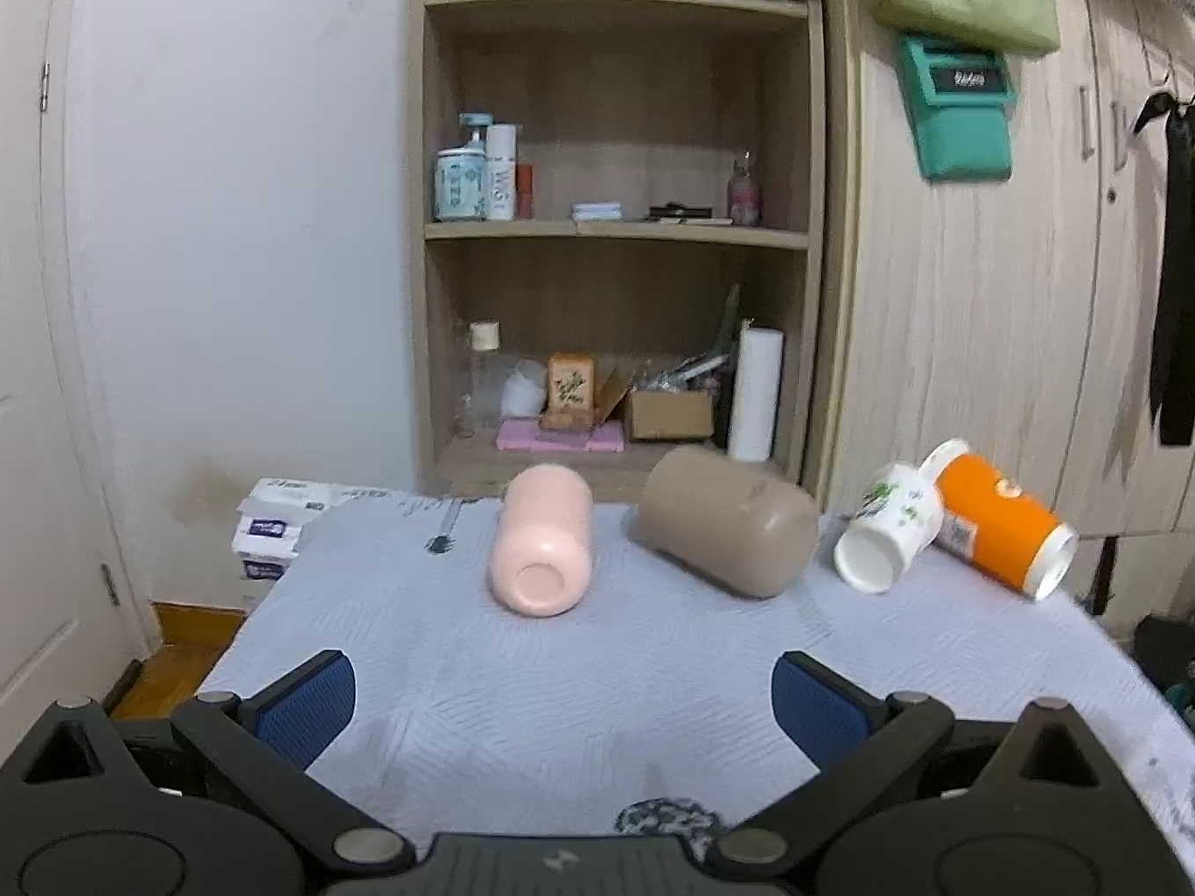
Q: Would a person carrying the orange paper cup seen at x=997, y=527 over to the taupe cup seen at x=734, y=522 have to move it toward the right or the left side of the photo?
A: left
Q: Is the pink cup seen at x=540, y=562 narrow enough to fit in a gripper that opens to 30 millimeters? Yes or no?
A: no
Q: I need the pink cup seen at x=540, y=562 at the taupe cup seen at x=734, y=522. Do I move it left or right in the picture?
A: right
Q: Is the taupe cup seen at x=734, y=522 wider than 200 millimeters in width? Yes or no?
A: no
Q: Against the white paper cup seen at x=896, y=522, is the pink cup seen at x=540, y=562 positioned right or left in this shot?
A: left
